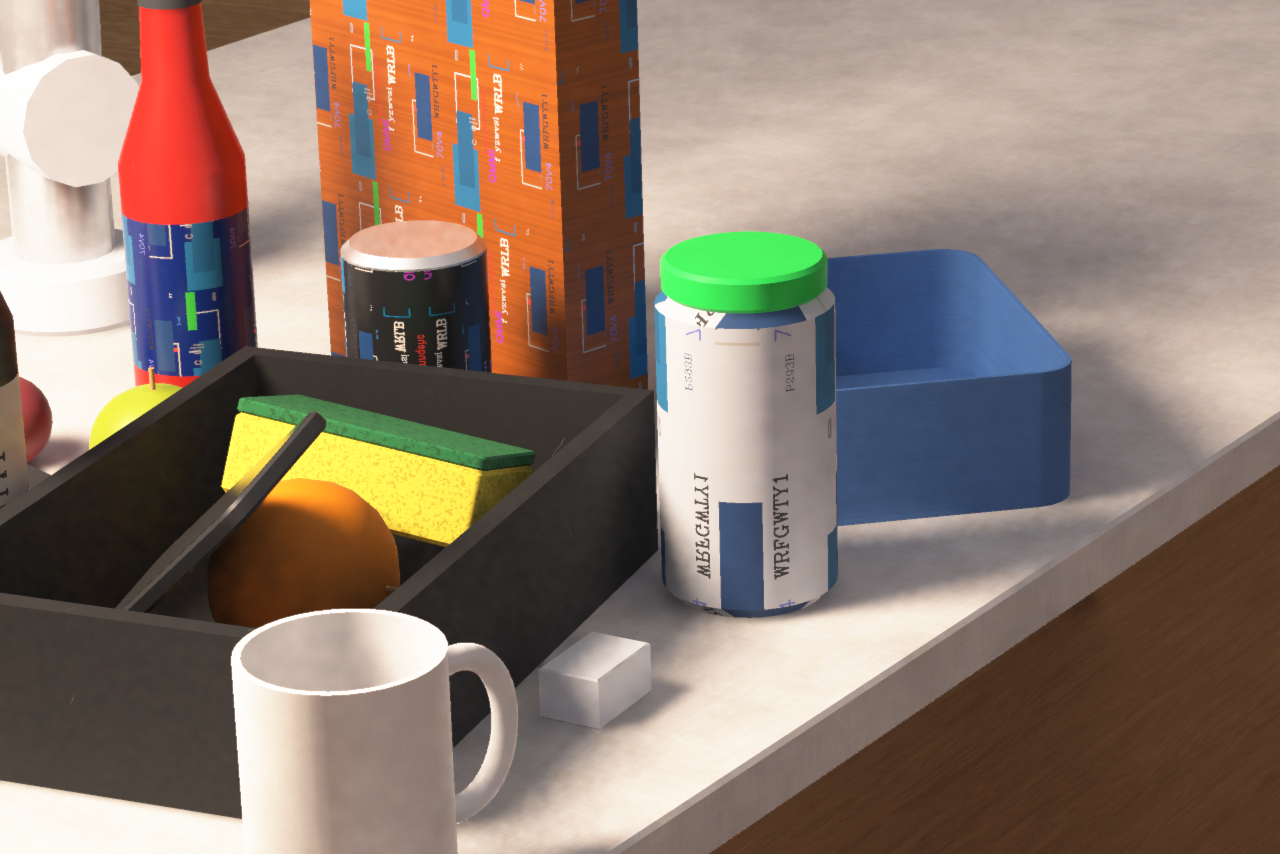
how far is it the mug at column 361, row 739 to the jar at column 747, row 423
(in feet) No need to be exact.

Roughly 1 foot.

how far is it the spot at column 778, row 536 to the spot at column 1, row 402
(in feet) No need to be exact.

Roughly 1 foot.

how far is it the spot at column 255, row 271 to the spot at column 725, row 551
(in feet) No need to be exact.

Roughly 2 feet.

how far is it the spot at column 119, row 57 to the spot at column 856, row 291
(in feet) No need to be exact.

Roughly 14 feet.

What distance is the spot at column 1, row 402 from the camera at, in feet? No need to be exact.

Around 5 feet.

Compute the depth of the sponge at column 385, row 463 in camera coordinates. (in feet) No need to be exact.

I'd estimate 5 feet.

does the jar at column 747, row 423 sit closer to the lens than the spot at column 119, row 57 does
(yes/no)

yes

